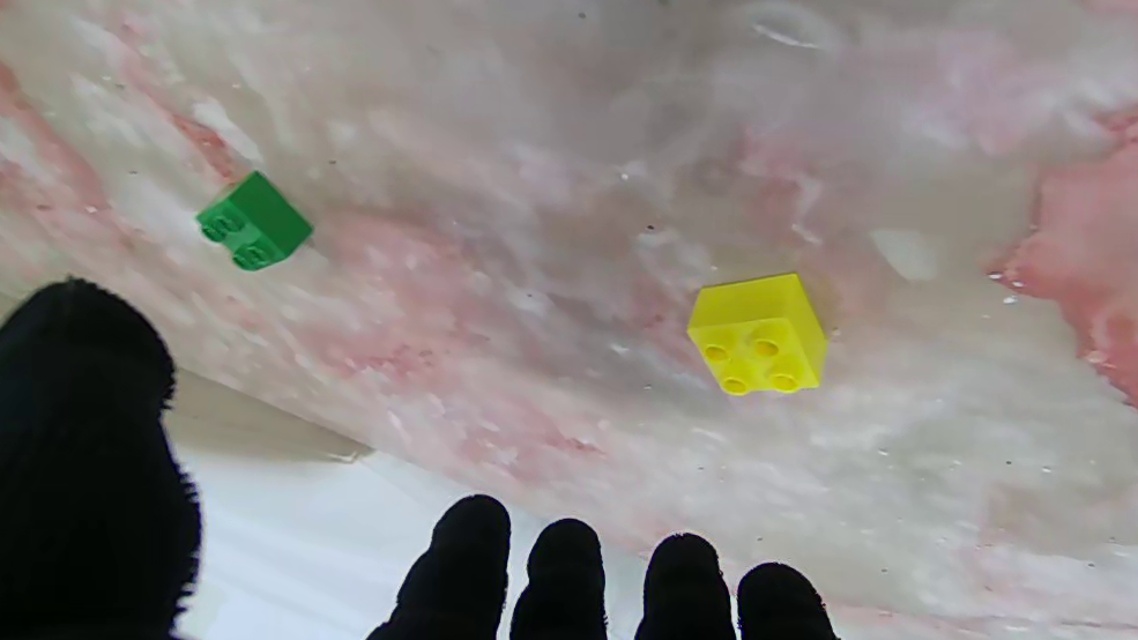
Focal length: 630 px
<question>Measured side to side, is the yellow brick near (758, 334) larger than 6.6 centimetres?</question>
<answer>No</answer>
